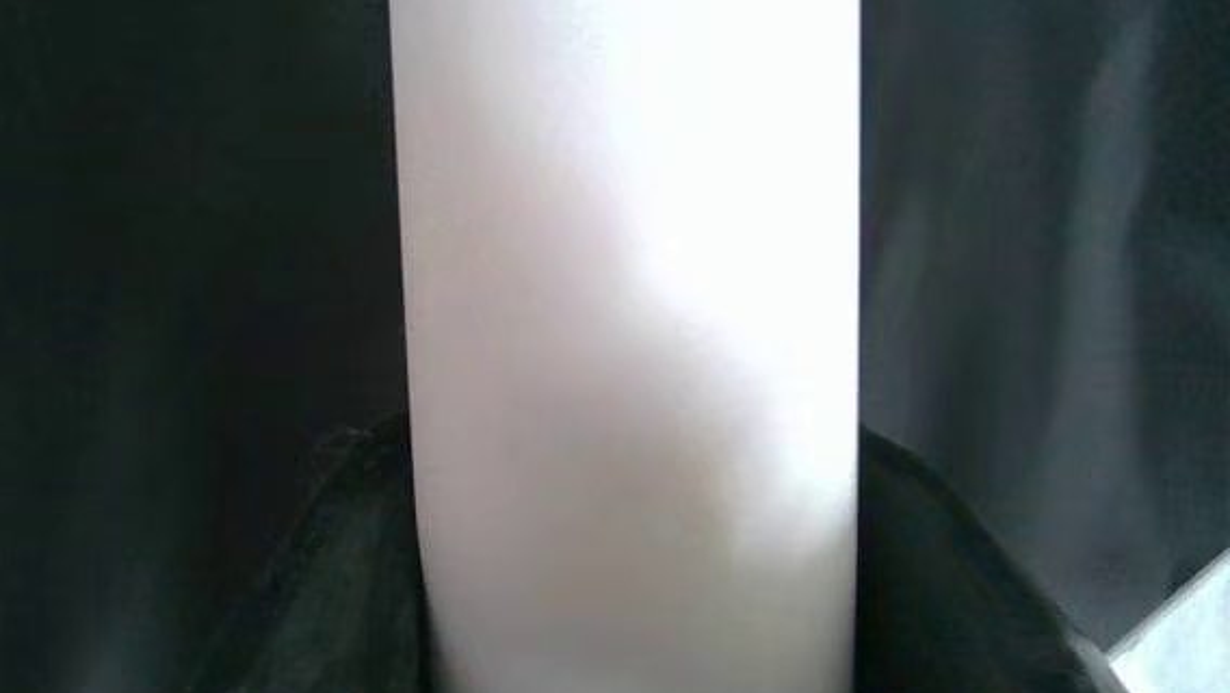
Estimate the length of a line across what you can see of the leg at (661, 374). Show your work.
Physical span ≈ 3.6 cm
Endpoints: (408, 374), (856, 374)
Apparent span = 856 - 408 = 448 px
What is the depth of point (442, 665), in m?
0.070
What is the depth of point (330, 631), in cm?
6.1
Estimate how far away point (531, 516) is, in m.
0.063
